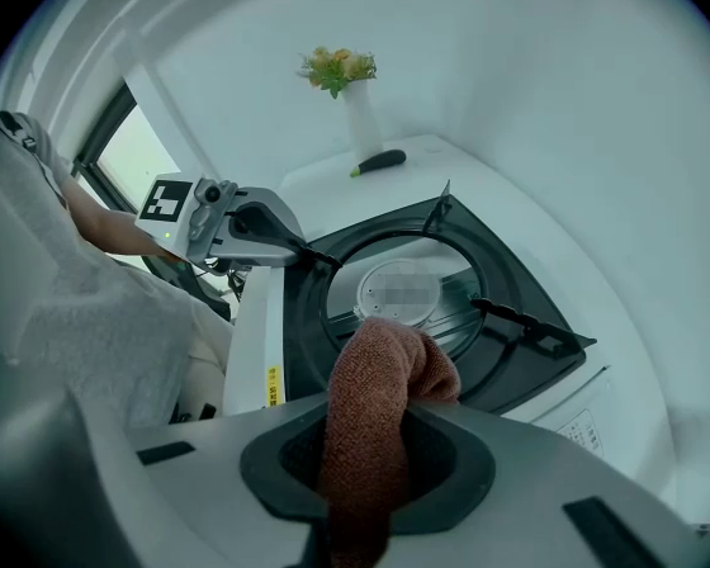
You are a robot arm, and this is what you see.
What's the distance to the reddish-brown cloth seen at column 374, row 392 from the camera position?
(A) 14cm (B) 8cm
B
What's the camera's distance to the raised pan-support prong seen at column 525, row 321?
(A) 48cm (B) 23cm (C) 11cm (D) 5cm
C
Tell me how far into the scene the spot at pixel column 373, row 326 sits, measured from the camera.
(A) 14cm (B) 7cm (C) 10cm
C
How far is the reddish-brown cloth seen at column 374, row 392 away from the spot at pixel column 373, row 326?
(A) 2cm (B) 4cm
B
